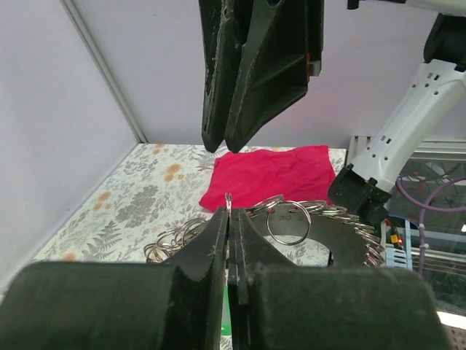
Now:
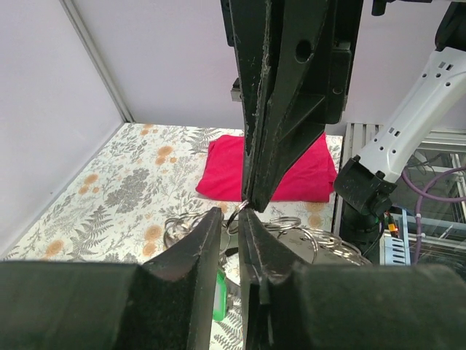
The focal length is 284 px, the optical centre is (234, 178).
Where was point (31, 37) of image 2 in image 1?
[54, 69]
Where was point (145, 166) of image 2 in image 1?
[155, 183]
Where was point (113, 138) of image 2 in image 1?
[127, 157]
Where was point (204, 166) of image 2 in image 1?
[209, 182]
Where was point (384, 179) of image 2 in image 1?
[377, 185]
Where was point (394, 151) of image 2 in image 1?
[386, 158]
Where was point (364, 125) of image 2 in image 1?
[368, 137]
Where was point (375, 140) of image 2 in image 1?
[368, 148]
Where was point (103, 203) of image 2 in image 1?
[113, 218]
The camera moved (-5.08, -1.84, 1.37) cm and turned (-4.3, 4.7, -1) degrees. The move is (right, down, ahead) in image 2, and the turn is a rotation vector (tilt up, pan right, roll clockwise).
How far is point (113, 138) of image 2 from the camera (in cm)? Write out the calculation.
Match in image 1: (127, 157)
Lens distortion: small
With the camera's turn undone = (127, 157) rotated by (4.3, -4.7, 1) degrees = (99, 132)
Disparity in x = 99 - 113 = -14 px
Pixels from centre = 99 - 234 = -135 px
Depth = (focal length * move right - pixels from centre * move ahead) / disparity = (284 * (-5.08) - (-135) * 1.37) / (-14) = (-1442.72 - (-184.95)) / (-14) = -1257.77 / (-14) = 89.8 cm
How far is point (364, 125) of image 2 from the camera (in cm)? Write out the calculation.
Match in image 1: (368, 137)
Lens distortion: small
With the camera's turn undone = (368, 137) rotated by (4.3, -4.7, 1) degrees = (343, 119)
Disparity in x = 343 - 364 = -21 px
Pixels from centre = 343 - 234 = 109 px
Depth = (focal length * move right - pixels from centre * move ahead) / disparity = (284 * (-5.08) - 109 * 1.37) / (-21) = (-1442.72 - 149.33) / (-21) = -1592.05 / (-21) = 75.8 cm
